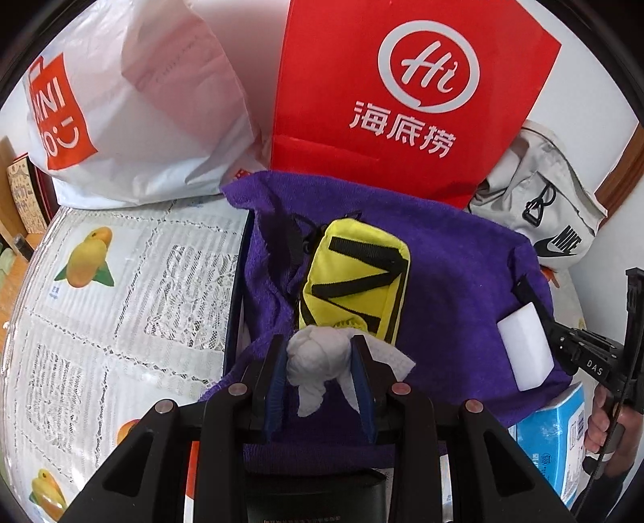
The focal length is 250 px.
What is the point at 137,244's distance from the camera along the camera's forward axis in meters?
0.17

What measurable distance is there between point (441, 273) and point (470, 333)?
64mm

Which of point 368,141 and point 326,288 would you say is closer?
point 326,288

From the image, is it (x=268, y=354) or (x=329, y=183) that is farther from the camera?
(x=329, y=183)

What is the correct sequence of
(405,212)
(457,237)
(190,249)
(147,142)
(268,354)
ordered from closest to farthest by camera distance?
(268,354)
(147,142)
(190,249)
(405,212)
(457,237)

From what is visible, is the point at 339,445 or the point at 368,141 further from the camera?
the point at 368,141

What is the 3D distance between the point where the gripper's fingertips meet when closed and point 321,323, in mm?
18

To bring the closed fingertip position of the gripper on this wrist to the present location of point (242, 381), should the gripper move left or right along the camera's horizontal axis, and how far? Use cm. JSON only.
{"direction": "left", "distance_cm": 2.7}

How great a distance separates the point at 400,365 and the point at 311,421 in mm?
64

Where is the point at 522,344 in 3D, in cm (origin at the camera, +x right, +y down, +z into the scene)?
(19.5, 6.2, 17.0)

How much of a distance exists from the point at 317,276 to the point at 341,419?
95 mm

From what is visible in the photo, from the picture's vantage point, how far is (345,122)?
179 millimetres

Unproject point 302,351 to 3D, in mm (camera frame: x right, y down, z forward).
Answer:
(-7, 33, 111)

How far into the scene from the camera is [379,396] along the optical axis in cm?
7.2

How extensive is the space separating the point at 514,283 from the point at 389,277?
0.20 m

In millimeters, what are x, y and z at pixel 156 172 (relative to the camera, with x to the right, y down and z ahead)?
(-127, -84, 151)

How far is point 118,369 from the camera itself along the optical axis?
4.82 inches

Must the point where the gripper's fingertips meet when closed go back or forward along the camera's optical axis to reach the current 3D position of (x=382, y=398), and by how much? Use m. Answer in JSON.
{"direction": "back", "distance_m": 0.059}

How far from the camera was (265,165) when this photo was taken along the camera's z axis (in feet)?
0.78

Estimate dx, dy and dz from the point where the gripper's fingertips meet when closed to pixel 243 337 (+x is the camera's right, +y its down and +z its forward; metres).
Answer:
(-0.044, -0.001, 0.008)

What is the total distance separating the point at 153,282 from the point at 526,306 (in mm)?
343

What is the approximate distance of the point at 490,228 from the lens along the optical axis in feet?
0.76

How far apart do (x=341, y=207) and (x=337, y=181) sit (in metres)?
0.02

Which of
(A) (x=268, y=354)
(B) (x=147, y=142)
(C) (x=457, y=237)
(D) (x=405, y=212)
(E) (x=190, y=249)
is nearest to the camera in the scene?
(A) (x=268, y=354)

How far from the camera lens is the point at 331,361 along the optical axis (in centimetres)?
11.2

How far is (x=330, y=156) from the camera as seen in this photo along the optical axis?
0.21 meters

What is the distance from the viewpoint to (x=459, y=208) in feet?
0.80
